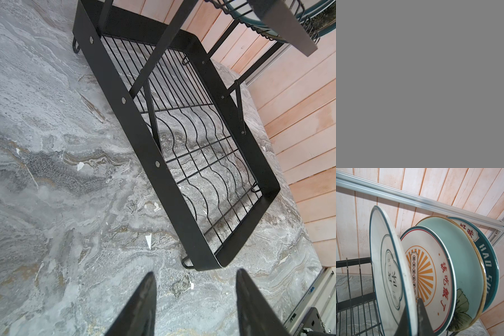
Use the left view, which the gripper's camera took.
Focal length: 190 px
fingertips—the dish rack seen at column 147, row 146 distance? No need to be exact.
Roughly 19 centimeters.
